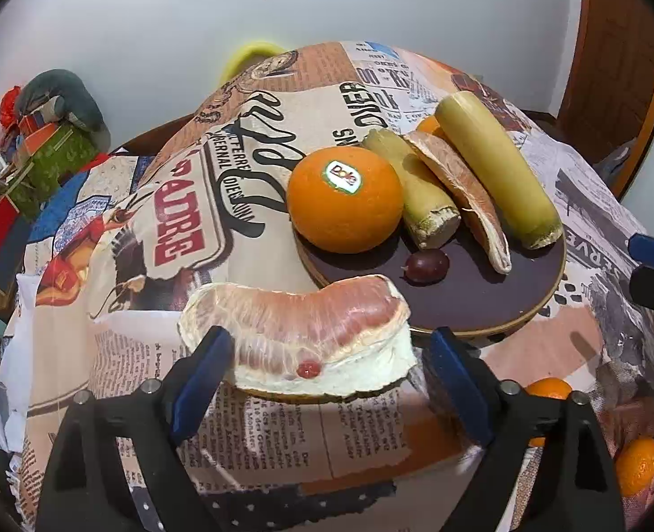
**Estimate the camera's range to point (419,66). Report lengths in mm.**
405 mm

**Estimate the distance that separates the dark plate at (487,298) and point (425,450). Report lengths in mm.**
87 mm

**How far away from the viewer does the dark grape at (426,264) sit, in mm?**
145 mm

**ok so the peeled pink pomelo segment at (299,338) and the dark plate at (487,298), which one is further away from the camera in this shot**
The dark plate

